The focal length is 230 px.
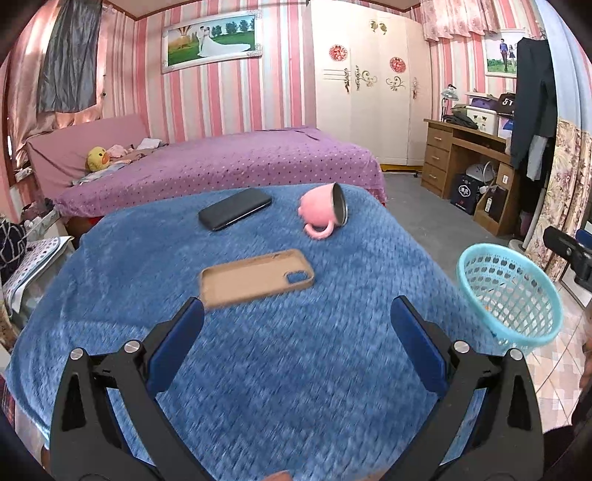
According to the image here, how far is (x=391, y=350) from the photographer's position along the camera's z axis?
19.8 cm

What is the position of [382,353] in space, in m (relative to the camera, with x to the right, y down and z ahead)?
(0.087, 0.119, 0.197)

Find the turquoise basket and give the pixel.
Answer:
(518,333)

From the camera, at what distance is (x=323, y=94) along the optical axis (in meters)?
2.072

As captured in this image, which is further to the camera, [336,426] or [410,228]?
[410,228]

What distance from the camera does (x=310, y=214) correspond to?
15.42 inches

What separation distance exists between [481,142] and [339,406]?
2.113m

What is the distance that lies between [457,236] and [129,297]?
1702mm

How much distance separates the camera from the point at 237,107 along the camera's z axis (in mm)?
2531

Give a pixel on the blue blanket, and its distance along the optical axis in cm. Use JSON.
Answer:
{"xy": [296, 388], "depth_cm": 17.2}

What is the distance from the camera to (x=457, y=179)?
168.0 centimetres

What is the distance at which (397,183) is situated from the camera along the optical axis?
7.296 feet

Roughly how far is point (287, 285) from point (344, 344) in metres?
0.108

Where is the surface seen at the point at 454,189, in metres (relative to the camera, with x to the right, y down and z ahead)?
(1.471, -0.423, 1.731)

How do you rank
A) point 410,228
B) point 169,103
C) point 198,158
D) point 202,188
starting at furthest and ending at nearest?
point 169,103 → point 410,228 → point 198,158 → point 202,188

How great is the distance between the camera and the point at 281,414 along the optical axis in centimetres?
15.0

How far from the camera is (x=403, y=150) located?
2493 millimetres

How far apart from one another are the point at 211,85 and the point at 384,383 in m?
3.181

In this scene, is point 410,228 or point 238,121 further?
point 238,121
